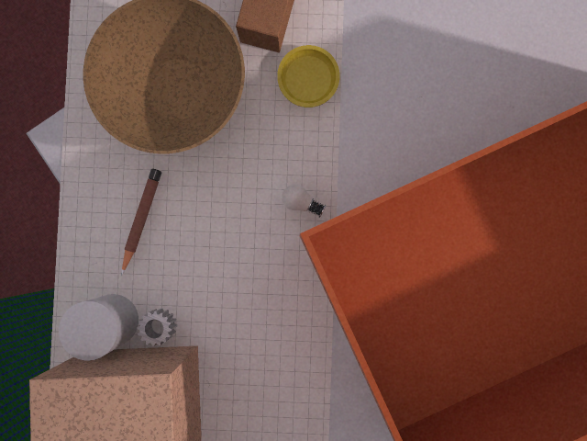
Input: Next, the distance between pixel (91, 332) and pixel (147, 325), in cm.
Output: 4.7
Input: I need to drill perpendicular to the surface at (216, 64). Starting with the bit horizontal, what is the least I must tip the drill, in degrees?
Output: 46
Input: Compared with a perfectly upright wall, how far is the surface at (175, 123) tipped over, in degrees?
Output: 51
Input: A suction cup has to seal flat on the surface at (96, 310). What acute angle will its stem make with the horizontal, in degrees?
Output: 90
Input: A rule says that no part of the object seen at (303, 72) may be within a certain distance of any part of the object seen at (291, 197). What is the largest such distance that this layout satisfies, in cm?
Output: 6.4
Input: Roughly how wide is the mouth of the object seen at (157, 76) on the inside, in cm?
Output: 11.6
